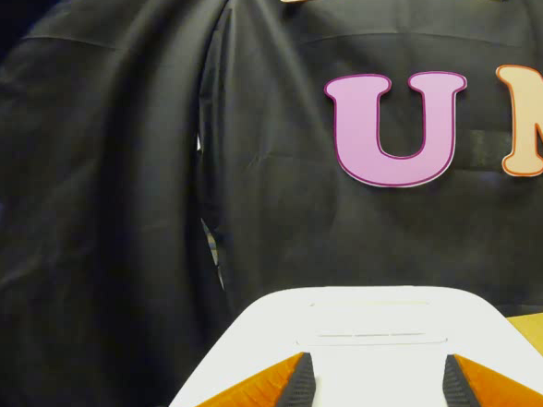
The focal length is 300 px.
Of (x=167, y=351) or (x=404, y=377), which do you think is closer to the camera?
(x=404, y=377)

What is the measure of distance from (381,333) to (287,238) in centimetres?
42.7

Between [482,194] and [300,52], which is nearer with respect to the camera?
[482,194]

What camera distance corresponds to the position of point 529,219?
440 mm

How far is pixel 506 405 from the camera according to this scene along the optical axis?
5.4 cm

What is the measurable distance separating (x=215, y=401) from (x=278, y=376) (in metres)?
0.037

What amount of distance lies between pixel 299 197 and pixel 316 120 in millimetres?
196

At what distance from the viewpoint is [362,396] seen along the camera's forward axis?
12.2 cm

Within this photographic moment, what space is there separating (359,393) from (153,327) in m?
0.502

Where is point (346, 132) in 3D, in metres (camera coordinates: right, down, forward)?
(0.150, -0.173, 0.594)

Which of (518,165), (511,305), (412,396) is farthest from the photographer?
(511,305)

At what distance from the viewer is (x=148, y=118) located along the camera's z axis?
1.713 feet

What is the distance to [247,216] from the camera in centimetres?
60.3

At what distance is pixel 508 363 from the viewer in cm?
10.4

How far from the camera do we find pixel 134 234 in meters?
0.505

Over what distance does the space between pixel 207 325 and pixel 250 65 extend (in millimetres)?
651

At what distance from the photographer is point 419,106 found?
1.707ft

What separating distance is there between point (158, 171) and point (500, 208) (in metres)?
0.694

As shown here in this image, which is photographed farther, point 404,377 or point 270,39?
point 270,39

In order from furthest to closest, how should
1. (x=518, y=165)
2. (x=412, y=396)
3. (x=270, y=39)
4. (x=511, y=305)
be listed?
(x=270, y=39) > (x=511, y=305) > (x=518, y=165) > (x=412, y=396)

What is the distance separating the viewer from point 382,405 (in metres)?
0.110

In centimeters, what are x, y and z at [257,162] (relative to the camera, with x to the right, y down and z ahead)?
(-3.3, -9.4, 60.4)

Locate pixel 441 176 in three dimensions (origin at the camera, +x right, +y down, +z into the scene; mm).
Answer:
(334, -69, 516)
